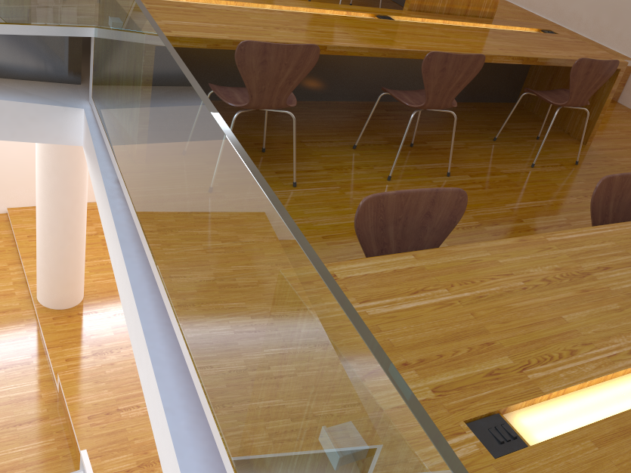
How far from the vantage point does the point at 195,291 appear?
6.67 feet

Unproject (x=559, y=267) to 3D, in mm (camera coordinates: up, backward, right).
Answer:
(-85, -1842, 675)

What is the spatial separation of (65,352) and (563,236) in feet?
16.7

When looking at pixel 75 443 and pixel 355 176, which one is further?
pixel 75 443

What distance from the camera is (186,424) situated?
2.23 m

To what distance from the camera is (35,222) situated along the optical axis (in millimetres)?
7554

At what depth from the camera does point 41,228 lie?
601 centimetres

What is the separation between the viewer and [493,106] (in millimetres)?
4962

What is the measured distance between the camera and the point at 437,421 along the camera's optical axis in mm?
1245

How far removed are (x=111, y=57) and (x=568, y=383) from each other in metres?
2.45

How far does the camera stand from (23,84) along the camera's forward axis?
3.57 meters

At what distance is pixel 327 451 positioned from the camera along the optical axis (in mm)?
1285

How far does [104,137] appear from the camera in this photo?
130 inches

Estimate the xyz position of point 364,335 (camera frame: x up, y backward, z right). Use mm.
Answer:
(-169, -1151, 84)

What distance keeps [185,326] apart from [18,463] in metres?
3.71

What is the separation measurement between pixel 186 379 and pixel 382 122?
7.74 feet

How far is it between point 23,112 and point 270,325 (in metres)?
2.51

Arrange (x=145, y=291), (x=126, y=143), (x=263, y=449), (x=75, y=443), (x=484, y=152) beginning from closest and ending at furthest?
(x=263, y=449), (x=145, y=291), (x=126, y=143), (x=484, y=152), (x=75, y=443)

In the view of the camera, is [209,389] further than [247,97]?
No

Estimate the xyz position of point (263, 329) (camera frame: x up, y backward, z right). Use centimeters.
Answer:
(-21, -155, -12)

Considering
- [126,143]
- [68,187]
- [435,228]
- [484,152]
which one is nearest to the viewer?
[435,228]

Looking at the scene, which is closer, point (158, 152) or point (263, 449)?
point (263, 449)

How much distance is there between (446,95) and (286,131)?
2.99ft
